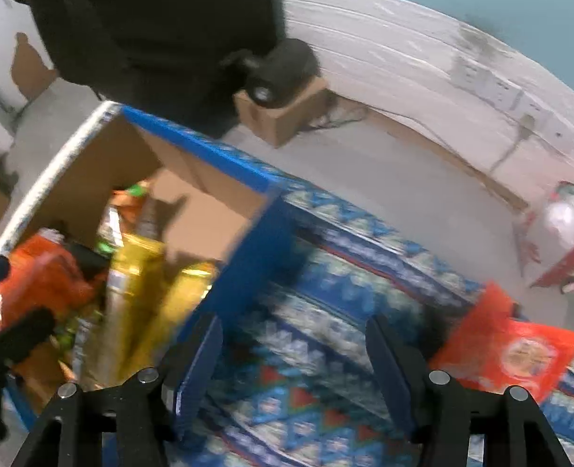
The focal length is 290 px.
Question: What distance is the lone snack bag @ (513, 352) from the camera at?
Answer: 0.159 meters

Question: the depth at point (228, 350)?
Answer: 0.255 meters

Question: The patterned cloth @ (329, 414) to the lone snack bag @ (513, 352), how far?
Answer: 0.161 meters

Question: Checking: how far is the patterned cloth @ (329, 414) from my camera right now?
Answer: 0.211 meters

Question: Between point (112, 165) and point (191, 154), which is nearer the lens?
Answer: Point (191, 154)

